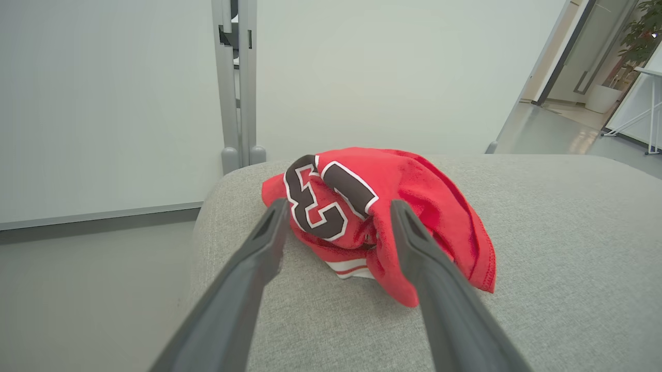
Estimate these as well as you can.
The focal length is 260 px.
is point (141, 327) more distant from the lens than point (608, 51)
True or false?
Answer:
false
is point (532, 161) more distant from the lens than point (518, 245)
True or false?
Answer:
true
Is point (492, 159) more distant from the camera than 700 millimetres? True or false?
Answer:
false
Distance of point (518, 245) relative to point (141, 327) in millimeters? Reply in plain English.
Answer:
Just about 638 millimetres.
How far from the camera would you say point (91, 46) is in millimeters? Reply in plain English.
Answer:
Depth: 436 millimetres.
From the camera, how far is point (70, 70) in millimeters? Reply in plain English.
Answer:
It's about 442 millimetres away.
